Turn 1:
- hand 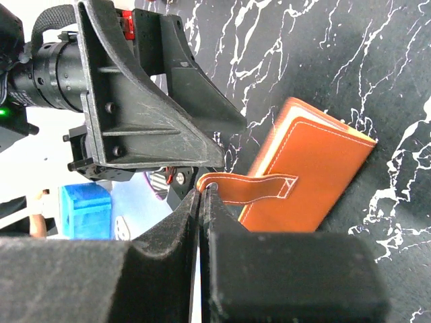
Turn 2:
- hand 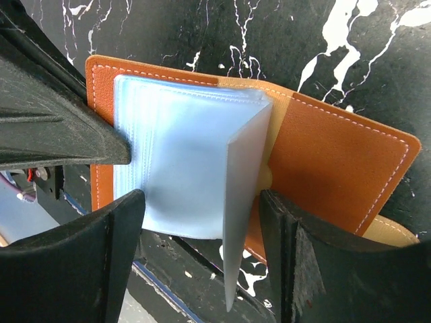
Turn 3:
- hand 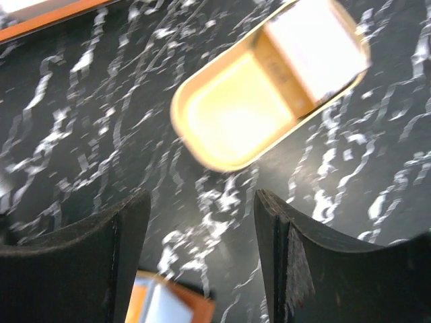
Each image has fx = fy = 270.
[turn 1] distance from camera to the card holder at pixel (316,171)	19 centimeters
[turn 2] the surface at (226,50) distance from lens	15 centimeters
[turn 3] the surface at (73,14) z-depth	29 centimeters
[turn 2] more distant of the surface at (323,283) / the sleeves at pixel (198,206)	The sleeves at pixel (198,206)
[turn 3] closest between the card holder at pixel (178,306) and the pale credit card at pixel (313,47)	The pale credit card
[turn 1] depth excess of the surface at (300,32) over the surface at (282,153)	7 centimeters
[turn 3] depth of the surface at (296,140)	29 centimeters
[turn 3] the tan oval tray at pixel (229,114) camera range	29 centimeters
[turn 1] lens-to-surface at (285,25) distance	26 centimeters
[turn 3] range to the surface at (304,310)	8 centimeters
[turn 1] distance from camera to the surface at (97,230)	79 centimeters
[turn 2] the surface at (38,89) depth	11 centimeters
